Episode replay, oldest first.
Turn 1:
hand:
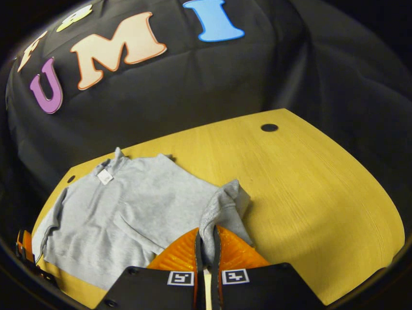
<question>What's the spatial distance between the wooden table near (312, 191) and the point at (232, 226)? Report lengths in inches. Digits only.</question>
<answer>7.8</answer>
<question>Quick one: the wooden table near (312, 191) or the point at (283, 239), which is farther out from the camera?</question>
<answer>wooden table near (312, 191)</answer>
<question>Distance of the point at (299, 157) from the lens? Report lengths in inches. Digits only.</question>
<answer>12.8</answer>
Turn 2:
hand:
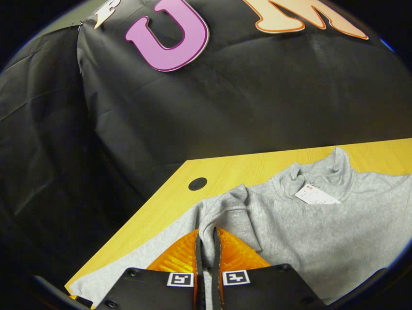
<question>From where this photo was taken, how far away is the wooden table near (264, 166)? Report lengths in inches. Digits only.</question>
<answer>15.0</answer>
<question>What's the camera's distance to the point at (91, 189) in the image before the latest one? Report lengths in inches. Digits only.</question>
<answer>15.2</answer>
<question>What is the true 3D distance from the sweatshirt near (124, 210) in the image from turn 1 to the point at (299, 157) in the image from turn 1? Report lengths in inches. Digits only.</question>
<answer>16.7</answer>
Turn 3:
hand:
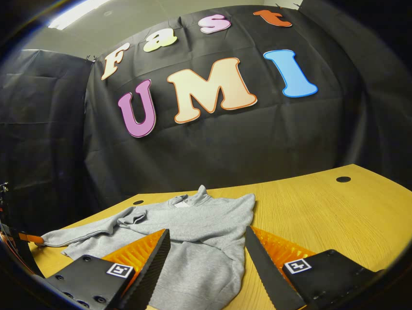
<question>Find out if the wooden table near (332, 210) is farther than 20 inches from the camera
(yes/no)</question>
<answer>No.</answer>
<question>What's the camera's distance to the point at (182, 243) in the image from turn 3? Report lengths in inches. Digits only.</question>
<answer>10.8</answer>
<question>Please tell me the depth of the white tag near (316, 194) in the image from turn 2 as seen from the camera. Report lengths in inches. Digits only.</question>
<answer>8.6</answer>
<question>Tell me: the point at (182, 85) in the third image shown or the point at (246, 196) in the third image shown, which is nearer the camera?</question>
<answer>point at (246, 196) in the third image shown</answer>
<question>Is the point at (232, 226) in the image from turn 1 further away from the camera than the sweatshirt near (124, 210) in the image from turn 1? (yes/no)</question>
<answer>No.</answer>
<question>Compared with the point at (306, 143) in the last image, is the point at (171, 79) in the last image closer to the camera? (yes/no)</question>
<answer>No.</answer>
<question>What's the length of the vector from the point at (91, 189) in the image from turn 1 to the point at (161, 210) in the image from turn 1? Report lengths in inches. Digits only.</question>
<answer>11.9</answer>
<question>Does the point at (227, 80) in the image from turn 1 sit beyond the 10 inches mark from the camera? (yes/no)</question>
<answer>Yes.</answer>
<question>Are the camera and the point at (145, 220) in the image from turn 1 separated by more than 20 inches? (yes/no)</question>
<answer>No.</answer>
